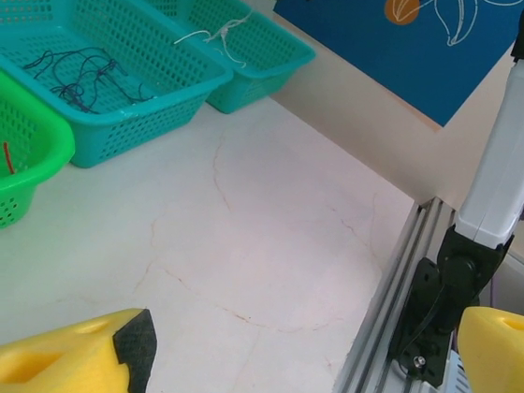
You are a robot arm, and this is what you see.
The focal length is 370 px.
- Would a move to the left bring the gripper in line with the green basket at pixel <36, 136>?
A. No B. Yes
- B.
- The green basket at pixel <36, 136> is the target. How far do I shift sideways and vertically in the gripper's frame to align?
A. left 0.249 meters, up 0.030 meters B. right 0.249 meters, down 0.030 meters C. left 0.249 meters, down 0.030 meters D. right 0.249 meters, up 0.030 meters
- C.
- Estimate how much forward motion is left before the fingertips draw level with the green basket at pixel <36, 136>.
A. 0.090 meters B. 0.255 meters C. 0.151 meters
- B.
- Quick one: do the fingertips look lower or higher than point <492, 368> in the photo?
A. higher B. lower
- A.
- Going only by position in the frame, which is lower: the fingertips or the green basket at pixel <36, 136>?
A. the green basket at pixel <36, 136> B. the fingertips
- B.
